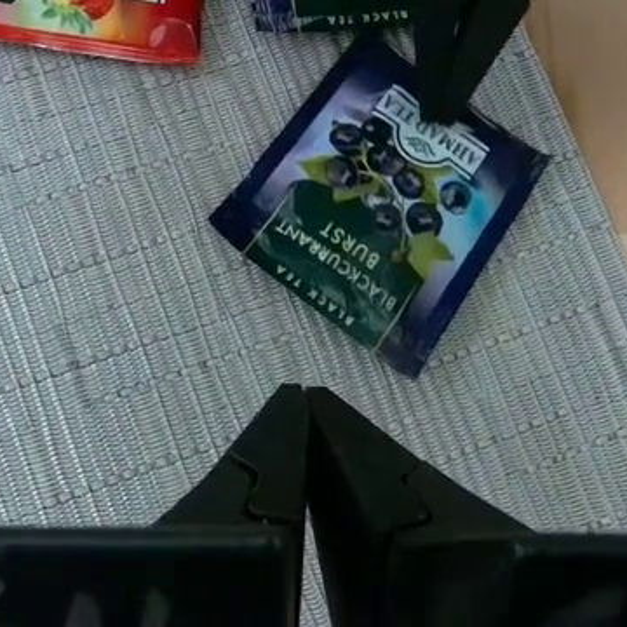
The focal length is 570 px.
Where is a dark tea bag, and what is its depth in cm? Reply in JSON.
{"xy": [375, 202], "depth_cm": 14.8}
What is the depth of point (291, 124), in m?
0.151
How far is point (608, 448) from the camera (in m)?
0.147
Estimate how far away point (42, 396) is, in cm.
13.9
